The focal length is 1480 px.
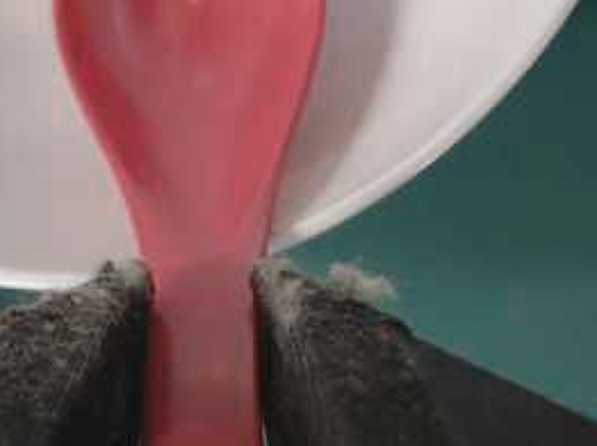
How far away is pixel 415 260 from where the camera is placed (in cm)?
25.4

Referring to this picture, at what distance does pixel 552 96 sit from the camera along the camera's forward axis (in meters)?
0.248

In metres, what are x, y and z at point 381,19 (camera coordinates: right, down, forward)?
(0.011, -0.028, 0.205)

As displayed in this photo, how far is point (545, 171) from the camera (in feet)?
0.819

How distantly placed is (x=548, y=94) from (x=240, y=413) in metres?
0.113

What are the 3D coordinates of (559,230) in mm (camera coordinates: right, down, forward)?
(44, 1, 250)

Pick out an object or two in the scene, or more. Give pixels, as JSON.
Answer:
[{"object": "spoon", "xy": [187, 10]}]

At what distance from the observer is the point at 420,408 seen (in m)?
0.105

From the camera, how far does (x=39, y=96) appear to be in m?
0.215

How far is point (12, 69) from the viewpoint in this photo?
0.717 ft

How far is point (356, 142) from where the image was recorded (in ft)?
0.616

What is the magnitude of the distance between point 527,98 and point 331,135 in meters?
0.068

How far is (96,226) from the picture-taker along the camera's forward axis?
19.1 centimetres

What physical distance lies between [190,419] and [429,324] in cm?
10.7
